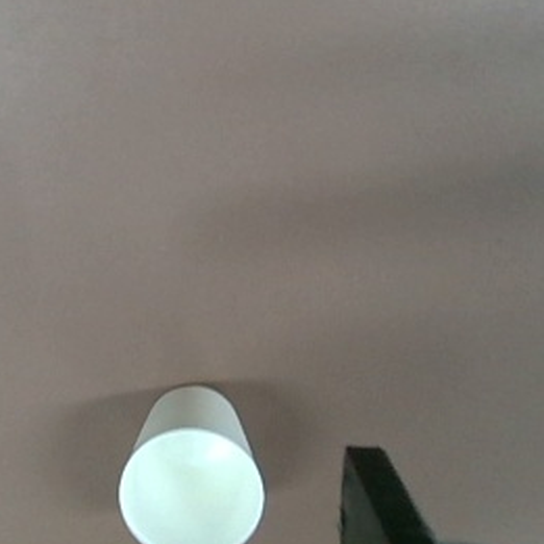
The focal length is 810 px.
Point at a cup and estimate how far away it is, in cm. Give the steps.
Location: (192, 486)
Edge pixels: (120, 503), (251, 453)
Size in pixels = sqrt((251 - 120)^2 + (503 - 453)^2) = 140 px
Actual size: about 7.5 cm
Depth = focal length * actual size / size in pixels = 810 * 7.5 / 140 = 43.4 cm
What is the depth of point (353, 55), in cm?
47.3
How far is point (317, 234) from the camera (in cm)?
49.1
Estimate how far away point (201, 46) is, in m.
0.474
